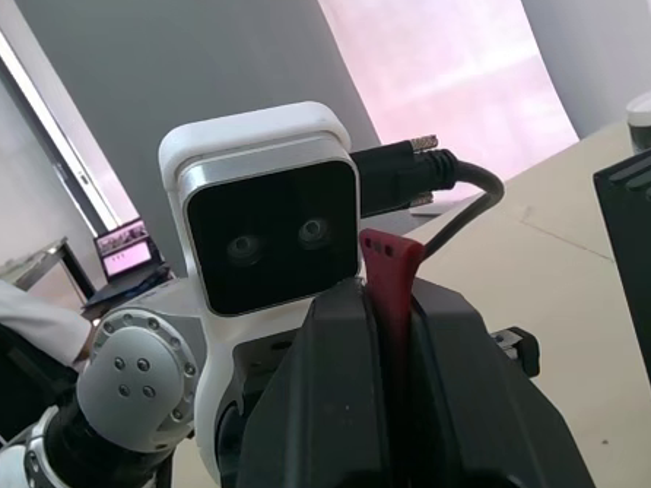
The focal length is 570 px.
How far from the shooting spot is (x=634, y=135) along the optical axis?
18.66 inches

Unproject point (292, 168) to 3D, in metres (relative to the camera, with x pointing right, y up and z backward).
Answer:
(-0.007, 0.017, -0.131)

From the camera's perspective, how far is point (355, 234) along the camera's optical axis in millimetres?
146

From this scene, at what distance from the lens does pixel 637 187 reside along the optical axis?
0.544 ft

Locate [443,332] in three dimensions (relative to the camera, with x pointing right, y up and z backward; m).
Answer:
(0.014, -0.011, -0.072)

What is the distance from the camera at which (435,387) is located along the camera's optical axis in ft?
0.214

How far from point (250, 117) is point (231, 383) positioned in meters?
0.071

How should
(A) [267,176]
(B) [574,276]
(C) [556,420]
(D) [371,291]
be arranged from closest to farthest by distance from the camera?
(C) [556,420] → (D) [371,291] → (A) [267,176] → (B) [574,276]

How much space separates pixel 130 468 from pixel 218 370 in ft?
0.446

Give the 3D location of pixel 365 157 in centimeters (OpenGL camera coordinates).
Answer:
(1.1, 2.3, -15.8)

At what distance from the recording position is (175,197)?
132 millimetres

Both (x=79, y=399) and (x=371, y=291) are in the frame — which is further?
(x=79, y=399)

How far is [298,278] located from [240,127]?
40mm

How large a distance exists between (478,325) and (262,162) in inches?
2.77

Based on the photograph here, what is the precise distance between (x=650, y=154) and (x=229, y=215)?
0.134 meters

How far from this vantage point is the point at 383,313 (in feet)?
0.265

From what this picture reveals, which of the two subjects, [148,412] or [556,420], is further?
[148,412]

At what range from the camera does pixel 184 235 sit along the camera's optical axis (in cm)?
13.5

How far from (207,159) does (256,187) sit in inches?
0.48

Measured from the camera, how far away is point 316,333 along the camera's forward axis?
73mm

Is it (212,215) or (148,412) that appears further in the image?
(148,412)

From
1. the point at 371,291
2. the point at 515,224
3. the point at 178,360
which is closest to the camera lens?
the point at 371,291

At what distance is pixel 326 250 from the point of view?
0.145 meters
